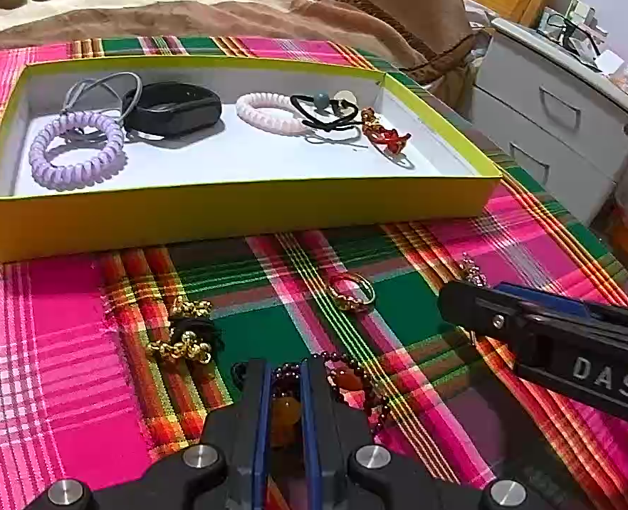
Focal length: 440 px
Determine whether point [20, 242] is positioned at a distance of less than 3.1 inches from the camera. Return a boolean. False
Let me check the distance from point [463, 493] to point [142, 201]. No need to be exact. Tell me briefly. Best guess: 6 inches.
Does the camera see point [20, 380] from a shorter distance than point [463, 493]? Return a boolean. False
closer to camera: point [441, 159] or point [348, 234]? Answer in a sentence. Point [348, 234] is closest.
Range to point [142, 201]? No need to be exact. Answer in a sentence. It's about 6 inches away.
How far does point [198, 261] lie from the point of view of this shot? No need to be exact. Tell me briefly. Approximately 7 inches.
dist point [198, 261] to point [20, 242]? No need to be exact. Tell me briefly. Roughly 3 inches in a straight line.
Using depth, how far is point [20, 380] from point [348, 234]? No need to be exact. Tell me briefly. Approximately 7 inches.
